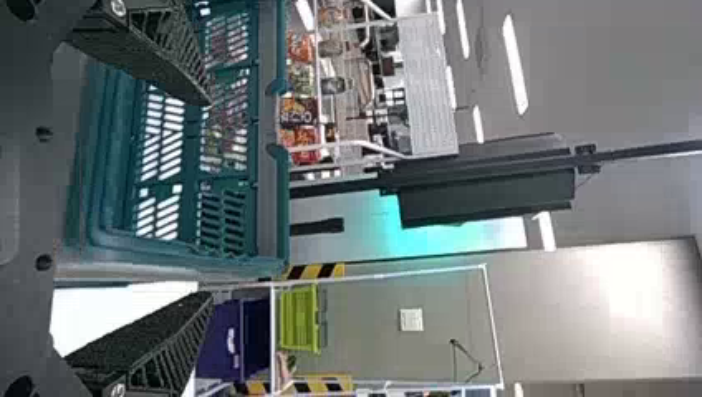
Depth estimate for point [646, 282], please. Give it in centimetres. about 189.5 cm
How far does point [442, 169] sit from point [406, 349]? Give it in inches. about 44.8 in
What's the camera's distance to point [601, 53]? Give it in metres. about 2.682 m
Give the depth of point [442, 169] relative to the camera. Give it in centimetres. about 144.2 cm
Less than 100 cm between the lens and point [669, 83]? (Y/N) N
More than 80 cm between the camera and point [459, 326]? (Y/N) Y
